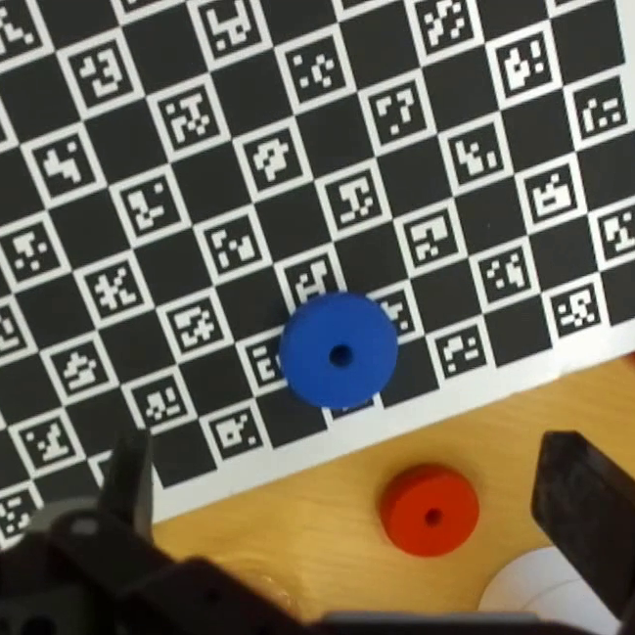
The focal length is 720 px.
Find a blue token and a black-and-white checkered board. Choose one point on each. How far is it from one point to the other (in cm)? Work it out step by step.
Blue token: at (340, 345), depth ≈ 23.2 cm
Black-and-white checkered board: at (175, 164), depth ≈ 21.7 cm
Gap in the image plane ≈ 7.6 cm
Depth gap = 23.2 - 21.7 = 1.5 cm
Total distance = sqrt(gap in the image plane^2 + depth gap^2) = sqrt(7.6^2 + 1.5^2) = 7.7 cm
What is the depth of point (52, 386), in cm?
23.4
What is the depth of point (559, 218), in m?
0.23
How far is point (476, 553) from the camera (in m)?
0.29
